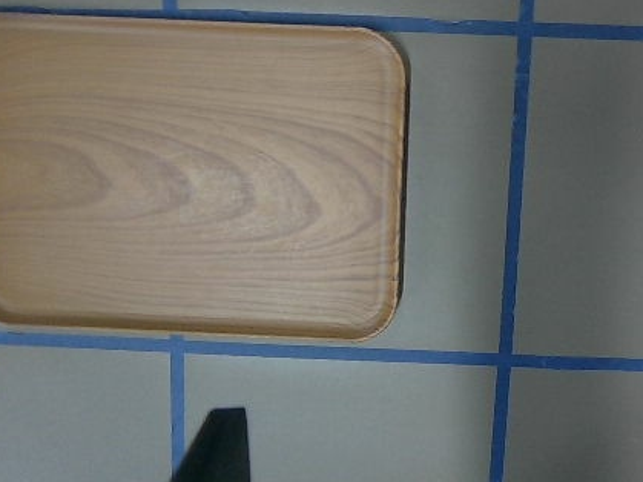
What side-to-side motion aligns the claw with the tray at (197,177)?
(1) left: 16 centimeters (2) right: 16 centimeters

(1)

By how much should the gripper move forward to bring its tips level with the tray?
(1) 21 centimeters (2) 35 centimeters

(2)

